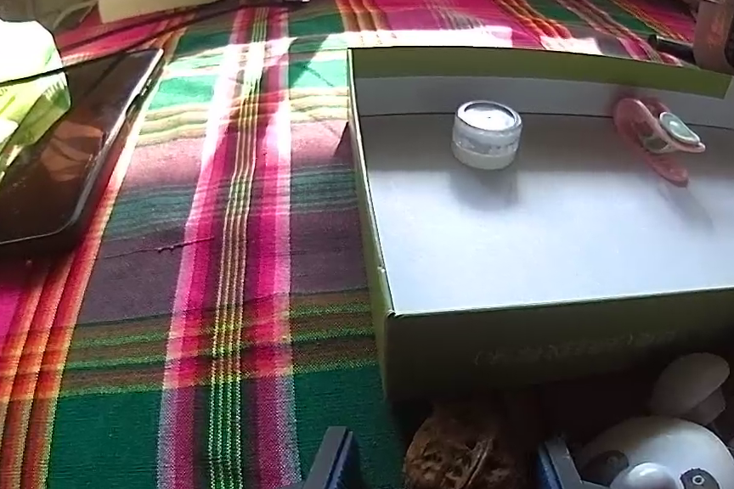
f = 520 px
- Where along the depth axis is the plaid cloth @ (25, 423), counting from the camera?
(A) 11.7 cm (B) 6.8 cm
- A
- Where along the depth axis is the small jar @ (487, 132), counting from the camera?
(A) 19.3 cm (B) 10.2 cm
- A
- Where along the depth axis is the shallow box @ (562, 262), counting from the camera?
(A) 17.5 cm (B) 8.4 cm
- A
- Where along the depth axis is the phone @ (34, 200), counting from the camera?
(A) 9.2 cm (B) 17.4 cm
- B
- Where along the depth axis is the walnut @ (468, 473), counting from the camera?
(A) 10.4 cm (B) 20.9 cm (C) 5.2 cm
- A
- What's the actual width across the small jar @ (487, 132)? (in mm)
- 26 mm.
